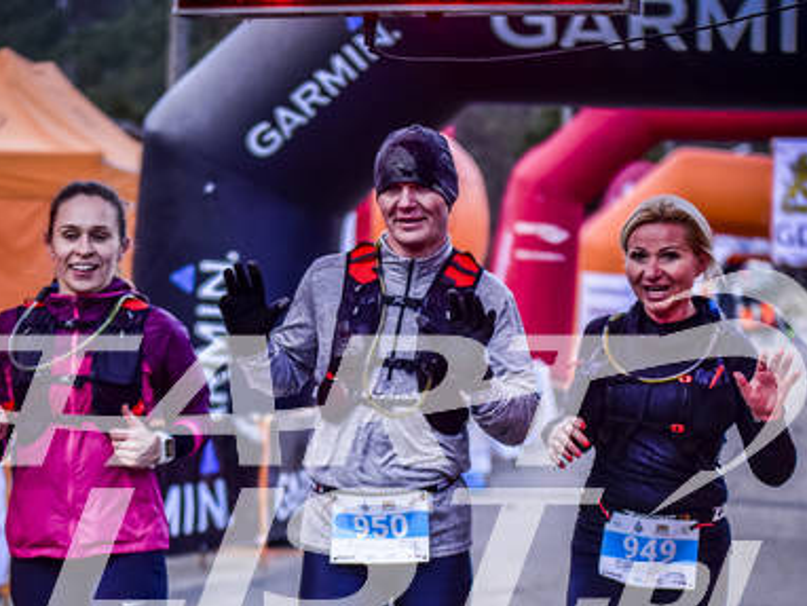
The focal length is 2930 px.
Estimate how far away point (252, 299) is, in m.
6.325
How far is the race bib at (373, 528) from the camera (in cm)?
640.0
